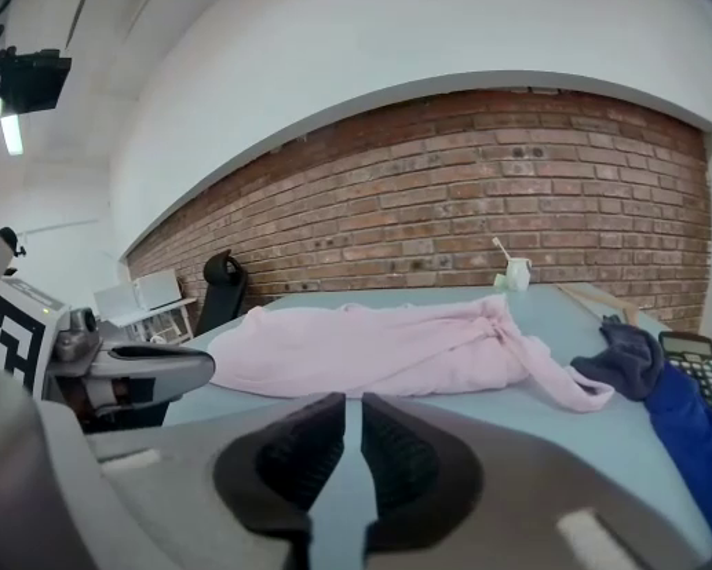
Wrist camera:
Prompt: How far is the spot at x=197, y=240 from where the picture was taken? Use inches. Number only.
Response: 47.9

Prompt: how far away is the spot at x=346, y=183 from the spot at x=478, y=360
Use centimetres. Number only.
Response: 74.7

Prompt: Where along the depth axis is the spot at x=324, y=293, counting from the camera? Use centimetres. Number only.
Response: 86.4

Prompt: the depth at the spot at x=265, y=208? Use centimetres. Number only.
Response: 93.1

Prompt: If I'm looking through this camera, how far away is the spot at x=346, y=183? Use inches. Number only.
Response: 29.9

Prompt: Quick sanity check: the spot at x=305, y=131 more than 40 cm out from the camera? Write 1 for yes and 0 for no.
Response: 1

